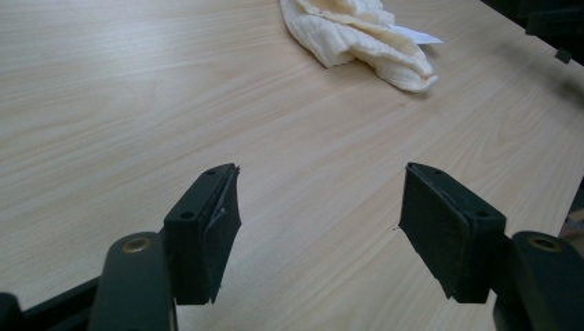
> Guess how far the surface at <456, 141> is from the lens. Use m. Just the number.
0.252
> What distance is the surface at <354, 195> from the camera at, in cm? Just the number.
19.1
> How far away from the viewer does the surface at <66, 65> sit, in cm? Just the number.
19.0
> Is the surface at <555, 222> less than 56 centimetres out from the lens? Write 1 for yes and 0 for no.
1
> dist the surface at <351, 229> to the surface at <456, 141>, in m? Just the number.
0.141
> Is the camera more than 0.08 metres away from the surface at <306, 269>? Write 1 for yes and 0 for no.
1
